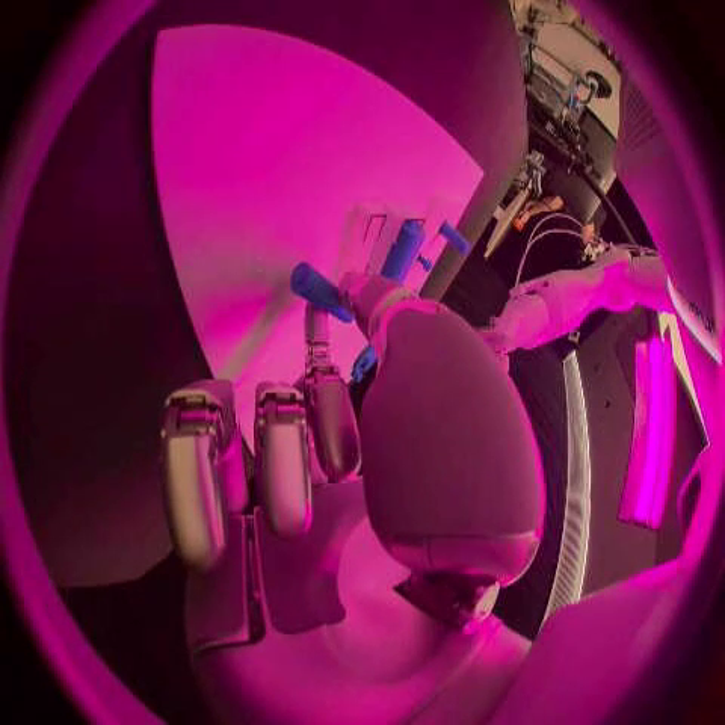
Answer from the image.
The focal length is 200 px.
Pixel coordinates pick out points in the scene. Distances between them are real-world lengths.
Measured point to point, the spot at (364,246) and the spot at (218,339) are eleven centimetres apart.
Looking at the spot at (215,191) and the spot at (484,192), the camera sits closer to the spot at (215,191).
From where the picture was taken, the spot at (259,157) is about six centimetres away.
